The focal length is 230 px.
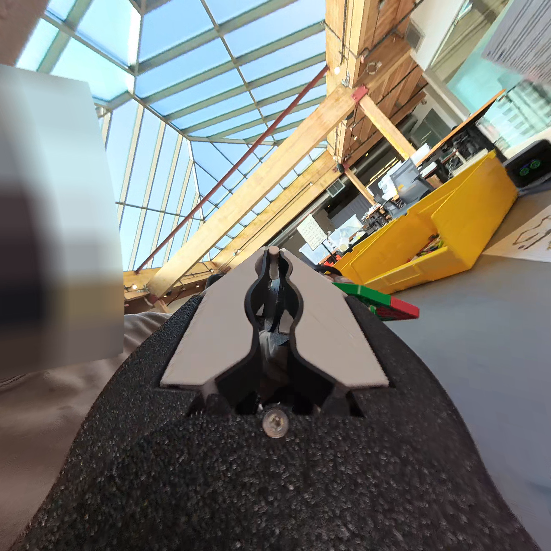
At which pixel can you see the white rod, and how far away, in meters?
[273, 262], 0.134 meters

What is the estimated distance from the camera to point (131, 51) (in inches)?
144.67

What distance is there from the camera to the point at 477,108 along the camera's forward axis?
451.5 centimetres

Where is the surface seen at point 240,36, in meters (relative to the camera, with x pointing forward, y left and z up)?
(4.229, 0.643, 4.381)

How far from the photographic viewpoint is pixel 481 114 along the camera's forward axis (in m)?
2.519

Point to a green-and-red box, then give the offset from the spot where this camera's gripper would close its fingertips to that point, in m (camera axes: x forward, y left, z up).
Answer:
(384, 304), offset (0.011, -0.077, -0.035)

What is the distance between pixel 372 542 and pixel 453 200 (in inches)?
17.88

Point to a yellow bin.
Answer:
(432, 232)

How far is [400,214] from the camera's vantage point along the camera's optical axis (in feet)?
11.607

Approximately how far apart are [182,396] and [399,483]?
0.052 meters

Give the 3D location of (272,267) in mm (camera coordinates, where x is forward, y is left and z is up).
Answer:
(136, 2, 5)

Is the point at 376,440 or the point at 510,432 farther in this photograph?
the point at 510,432

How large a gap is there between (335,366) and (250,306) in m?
0.039

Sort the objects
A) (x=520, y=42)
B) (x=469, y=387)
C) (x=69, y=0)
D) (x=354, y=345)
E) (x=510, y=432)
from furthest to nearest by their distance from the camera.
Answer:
1. (x=69, y=0)
2. (x=520, y=42)
3. (x=469, y=387)
4. (x=510, y=432)
5. (x=354, y=345)

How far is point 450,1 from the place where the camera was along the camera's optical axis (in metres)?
3.601

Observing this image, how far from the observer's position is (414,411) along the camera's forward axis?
58 millimetres

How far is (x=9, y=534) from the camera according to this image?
6.09 inches

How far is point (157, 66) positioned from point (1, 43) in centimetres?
380.6

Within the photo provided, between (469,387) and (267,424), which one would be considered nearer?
(267,424)

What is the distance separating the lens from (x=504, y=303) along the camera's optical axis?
0.244 metres
